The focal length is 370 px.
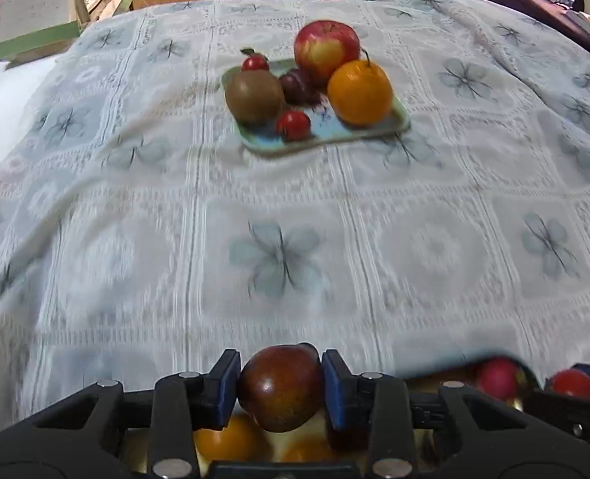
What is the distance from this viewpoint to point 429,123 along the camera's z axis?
393mm

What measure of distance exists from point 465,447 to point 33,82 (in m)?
0.913

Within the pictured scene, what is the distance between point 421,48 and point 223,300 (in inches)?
17.18

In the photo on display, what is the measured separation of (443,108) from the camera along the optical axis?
408mm

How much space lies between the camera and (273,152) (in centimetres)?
35.5

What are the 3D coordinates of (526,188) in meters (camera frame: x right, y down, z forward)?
(0.254, -0.061, 0.351)

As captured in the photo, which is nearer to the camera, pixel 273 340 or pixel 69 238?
pixel 273 340

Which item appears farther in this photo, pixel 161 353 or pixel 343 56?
pixel 343 56

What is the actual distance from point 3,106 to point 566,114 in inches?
41.33

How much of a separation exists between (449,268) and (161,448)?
0.919 feet

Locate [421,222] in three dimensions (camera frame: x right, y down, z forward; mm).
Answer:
(112, -17, 318)

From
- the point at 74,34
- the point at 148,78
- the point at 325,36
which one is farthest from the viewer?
the point at 74,34

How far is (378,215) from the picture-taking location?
1.057 feet

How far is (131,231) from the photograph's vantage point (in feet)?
0.945

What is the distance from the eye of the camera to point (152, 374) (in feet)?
0.758

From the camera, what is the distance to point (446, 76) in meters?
0.440

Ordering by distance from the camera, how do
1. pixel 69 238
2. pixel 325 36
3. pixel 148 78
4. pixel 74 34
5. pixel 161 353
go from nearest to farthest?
pixel 161 353, pixel 69 238, pixel 325 36, pixel 148 78, pixel 74 34

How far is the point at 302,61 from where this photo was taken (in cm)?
38.4

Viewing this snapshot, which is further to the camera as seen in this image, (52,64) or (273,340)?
(52,64)

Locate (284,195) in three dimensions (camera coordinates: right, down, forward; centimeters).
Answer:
(-0.9, -4.0, 33.4)

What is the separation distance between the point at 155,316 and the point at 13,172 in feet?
1.260

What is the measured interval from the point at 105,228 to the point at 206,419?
0.242 metres

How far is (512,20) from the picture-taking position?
60.0 centimetres
